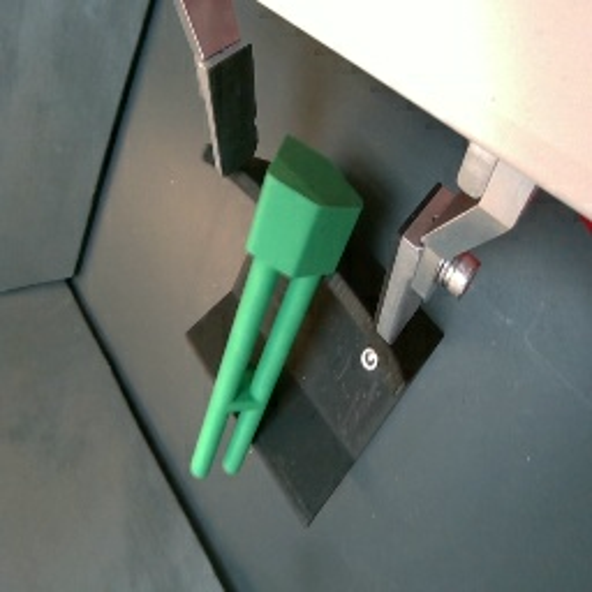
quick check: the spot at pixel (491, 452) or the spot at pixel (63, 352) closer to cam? The spot at pixel (491, 452)
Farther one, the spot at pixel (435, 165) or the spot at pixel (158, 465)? The spot at pixel (158, 465)
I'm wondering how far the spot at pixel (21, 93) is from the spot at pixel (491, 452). 39.6 cm
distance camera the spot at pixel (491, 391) 18.0 cm
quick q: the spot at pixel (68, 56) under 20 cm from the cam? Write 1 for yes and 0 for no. 0
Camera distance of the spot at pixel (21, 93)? 30.1 cm
